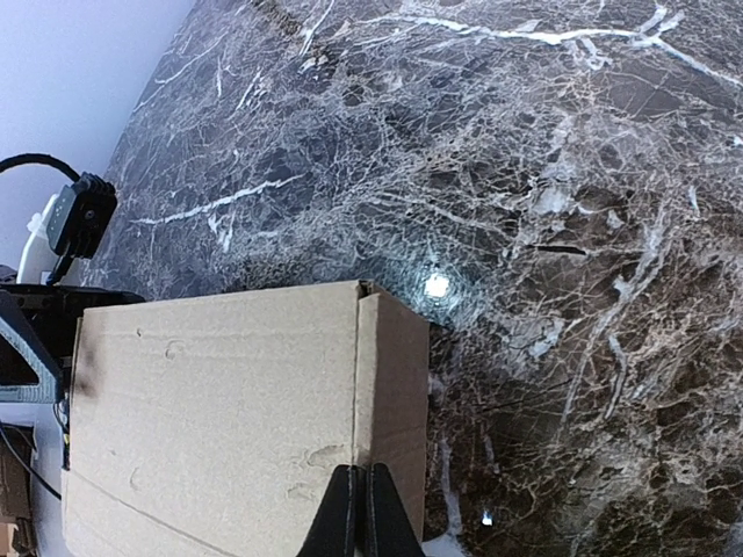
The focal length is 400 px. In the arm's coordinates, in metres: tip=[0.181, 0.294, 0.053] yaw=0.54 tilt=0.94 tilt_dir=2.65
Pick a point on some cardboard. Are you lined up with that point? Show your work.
Cardboard: pixel (221, 406)
Spot straight below the gripper: (422, 464)
Error right in the image ≈ -0.048 m
Error up in the image ≈ 0.019 m
Image right, in the arm's axes = (cos(yaw), sin(yaw)) = (cos(0.54), sin(0.54)) = (0.858, 0.514)
Image up, in the arm's axes = (-sin(yaw), cos(yaw)) = (-0.514, 0.858)
Move = error right × image right + error up × image up = -0.048 × (0.858, 0.514) + 0.019 × (-0.514, 0.858) = (-0.051, -0.008) m
New position = tip + move = (0.181, 0.294) + (-0.051, -0.008) = (0.130, 0.286) m
Distance to move = √((-0.051)² + (-0.008)²) = 0.052 m
Lined up (within 0.02 m)? 0.052 ≥ 0.02, so no
